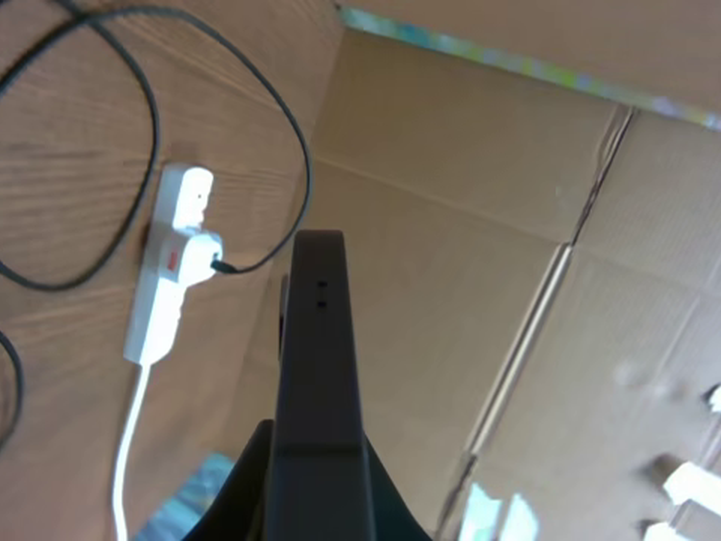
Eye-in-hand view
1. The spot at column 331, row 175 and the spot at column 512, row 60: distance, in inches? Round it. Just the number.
13
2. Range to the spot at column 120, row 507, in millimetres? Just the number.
571
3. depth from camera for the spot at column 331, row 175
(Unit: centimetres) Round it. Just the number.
84
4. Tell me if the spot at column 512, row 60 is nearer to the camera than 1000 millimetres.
yes
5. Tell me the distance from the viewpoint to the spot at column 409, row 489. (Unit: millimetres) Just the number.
886
